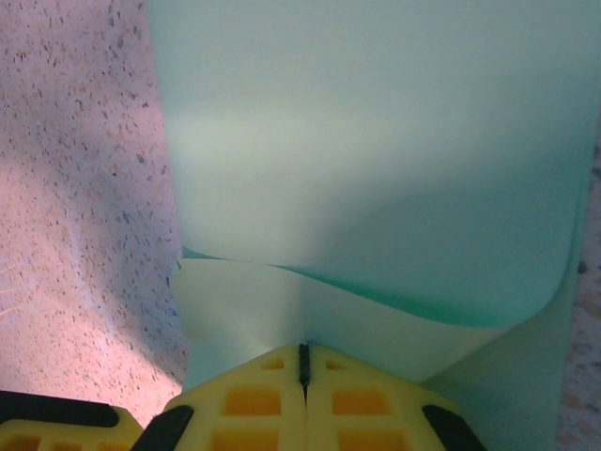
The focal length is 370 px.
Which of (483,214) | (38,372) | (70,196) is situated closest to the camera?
(483,214)

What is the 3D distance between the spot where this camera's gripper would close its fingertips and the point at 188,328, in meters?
0.052

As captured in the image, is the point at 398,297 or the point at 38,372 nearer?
the point at 398,297

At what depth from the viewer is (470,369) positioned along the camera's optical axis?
7.0 centimetres

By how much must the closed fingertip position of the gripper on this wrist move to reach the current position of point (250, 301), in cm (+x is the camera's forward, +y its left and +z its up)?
(0.9, 1.6, 1.5)

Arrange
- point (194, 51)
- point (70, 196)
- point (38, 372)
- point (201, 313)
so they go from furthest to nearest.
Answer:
1. point (38, 372)
2. point (70, 196)
3. point (201, 313)
4. point (194, 51)

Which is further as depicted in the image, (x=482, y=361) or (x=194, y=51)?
(x=194, y=51)

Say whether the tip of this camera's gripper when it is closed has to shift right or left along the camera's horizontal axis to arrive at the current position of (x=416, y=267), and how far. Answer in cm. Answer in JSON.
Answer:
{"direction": "right", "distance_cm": 2.1}

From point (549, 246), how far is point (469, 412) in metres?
0.037

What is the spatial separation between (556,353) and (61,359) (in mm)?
259

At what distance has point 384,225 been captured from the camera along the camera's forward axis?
0.073m

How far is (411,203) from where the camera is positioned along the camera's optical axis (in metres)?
0.069

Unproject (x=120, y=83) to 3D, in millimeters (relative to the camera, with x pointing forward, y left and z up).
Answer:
(116, 58, 47)

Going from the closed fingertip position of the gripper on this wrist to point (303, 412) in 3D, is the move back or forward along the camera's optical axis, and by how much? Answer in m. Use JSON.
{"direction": "back", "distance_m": 0.032}

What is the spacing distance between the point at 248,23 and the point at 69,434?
0.114 m

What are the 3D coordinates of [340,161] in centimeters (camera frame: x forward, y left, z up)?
(7.6, -0.8, 1.4)

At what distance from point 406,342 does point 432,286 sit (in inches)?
0.55

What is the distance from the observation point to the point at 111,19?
112mm

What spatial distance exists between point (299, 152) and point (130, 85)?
6.8 centimetres

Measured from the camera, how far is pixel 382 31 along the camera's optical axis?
0.065 metres

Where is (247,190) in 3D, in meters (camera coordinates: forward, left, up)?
(0.094, 0.014, 0.010)

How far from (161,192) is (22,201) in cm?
13.7

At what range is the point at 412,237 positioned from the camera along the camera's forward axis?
0.231ft

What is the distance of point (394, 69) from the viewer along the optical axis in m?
0.065

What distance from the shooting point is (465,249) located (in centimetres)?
6.5

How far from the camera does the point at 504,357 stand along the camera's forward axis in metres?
0.065
